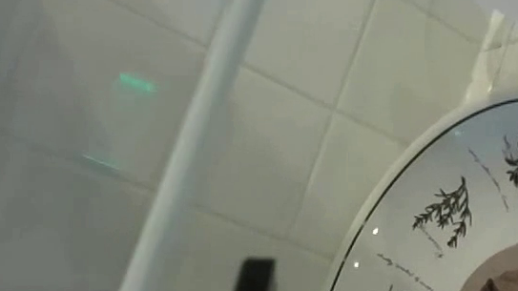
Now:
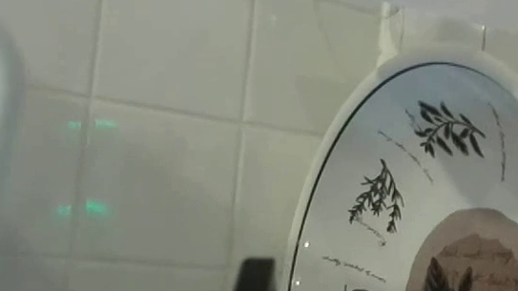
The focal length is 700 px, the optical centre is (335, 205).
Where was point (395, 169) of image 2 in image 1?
[473, 189]
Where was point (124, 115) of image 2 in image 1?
[234, 72]
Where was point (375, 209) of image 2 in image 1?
[441, 221]
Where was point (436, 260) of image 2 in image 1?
[493, 282]
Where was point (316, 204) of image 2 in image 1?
[386, 202]
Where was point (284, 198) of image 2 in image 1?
[353, 190]
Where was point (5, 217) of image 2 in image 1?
[104, 135]
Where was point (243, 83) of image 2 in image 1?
[345, 73]
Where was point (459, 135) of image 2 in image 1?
out of view
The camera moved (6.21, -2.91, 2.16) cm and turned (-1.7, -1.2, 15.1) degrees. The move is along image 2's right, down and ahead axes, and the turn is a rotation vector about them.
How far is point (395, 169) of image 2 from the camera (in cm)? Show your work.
Same point in image 1: (473, 189)
Lens distortion: small
Without the rotation = (473, 189) rotated by (1.7, 1.2, -15.1) degrees = (477, 131)
Shift in x = 477 - 395 = 82 px
Pixels from centre = 477 - 335 = 142 px
Depth = (focal length · move right - pixels from centre · move ahead) / shift = (700 · 6.21 - 142 · 2.16) / 82 = (4347 - 306.72) / 82 = 4040.28 / 82 = 49.3 cm
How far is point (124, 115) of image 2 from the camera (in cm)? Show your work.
Same point in image 1: (234, 72)
Lens distortion: small
Without the rotation = (234, 72) rotated by (1.7, 1.2, -15.1) degrees = (214, 80)
Shift in x = 214 - 124 = 90 px
Pixels from centre = 214 - 335 = -121 px
Depth = (focal length · move right - pixels from centre · move ahead) / shift = (700 · 6.21 - (-121) · 2.16) / 90 = (4347 - (-261.36)) / 90 = 4608.36 / 90 = 51.2 cm
